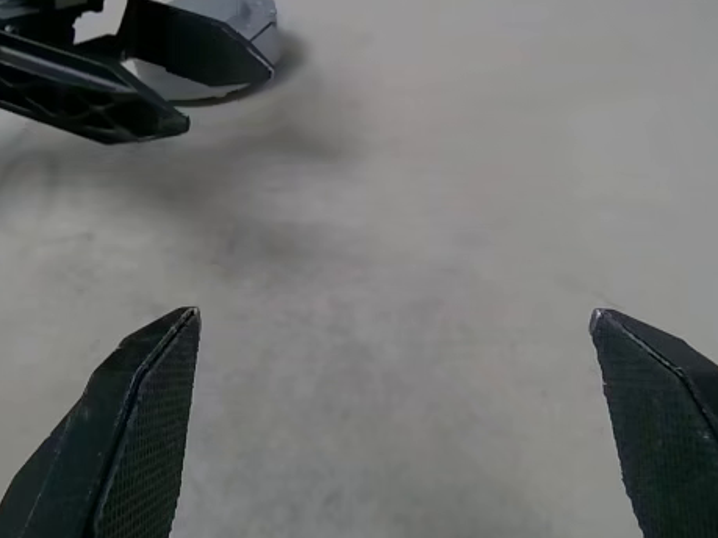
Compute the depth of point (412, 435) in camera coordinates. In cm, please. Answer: 19.5cm, roughly.
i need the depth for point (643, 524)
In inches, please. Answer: It's roughly 3.4in from the lens.
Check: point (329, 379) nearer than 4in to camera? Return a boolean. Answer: false
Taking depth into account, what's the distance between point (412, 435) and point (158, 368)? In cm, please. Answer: About 12.6cm apart.
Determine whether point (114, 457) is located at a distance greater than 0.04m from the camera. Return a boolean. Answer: true
